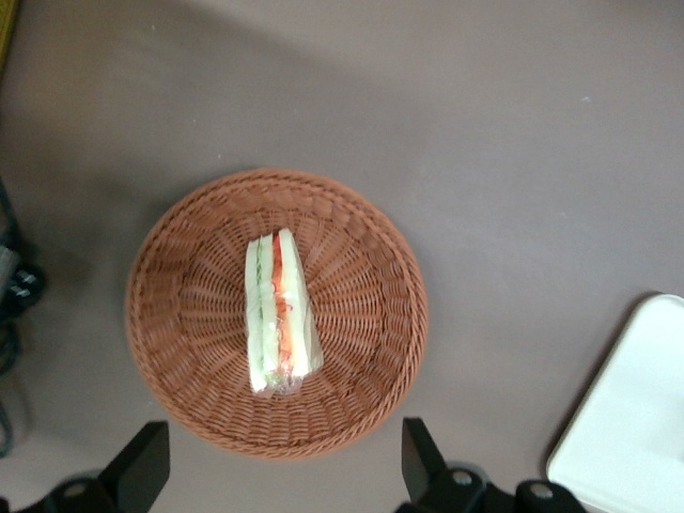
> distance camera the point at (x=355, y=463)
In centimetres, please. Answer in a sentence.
The scene depth at the point at (x=355, y=463) is 48.6 cm.
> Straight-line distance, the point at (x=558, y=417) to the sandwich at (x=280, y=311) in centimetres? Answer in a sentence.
The point at (x=558, y=417) and the sandwich at (x=280, y=311) are 35.8 cm apart.
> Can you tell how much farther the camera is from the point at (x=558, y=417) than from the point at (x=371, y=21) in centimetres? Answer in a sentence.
From the camera, the point at (x=558, y=417) is more distant than the point at (x=371, y=21) by 7.2 cm.
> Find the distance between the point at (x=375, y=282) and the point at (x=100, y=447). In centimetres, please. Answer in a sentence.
Going straight from the point at (x=375, y=282) to the point at (x=100, y=447) covers 37.2 cm.
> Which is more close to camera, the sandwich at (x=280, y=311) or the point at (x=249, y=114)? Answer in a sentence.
In the comparison between the sandwich at (x=280, y=311) and the point at (x=249, y=114), the closer to the camera is the sandwich at (x=280, y=311).
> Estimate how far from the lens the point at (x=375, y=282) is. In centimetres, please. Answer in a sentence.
The camera is separated from the point at (x=375, y=282) by 43.8 cm.
